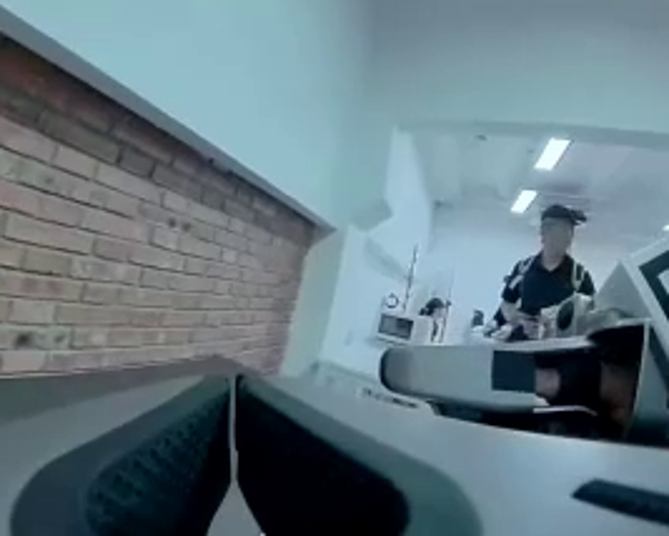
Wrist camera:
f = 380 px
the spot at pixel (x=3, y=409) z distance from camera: 53.9 cm
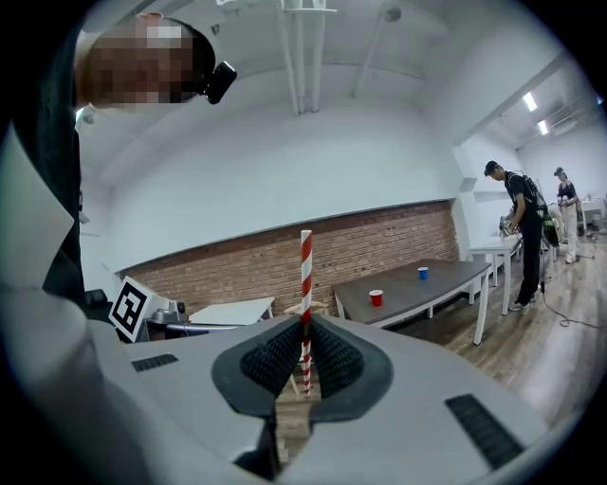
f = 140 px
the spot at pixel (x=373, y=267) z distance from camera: 148.6 cm
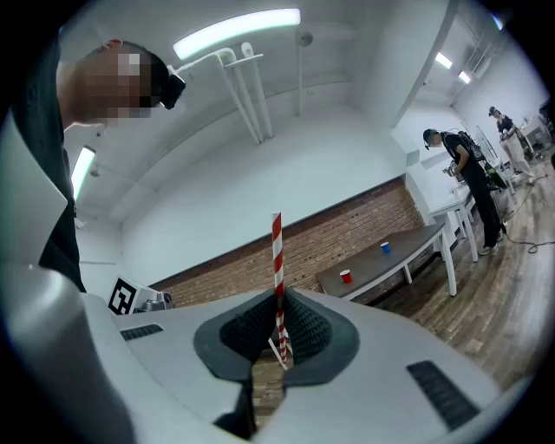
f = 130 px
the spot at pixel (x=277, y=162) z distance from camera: 179.2 cm
